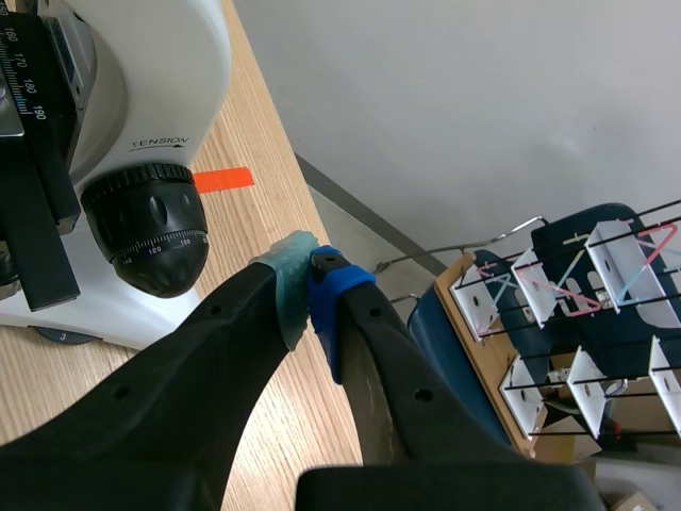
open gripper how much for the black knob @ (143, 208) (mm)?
51 millimetres.

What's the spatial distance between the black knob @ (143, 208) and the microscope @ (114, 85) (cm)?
6.0 centimetres.

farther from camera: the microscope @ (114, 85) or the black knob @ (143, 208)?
The black knob.

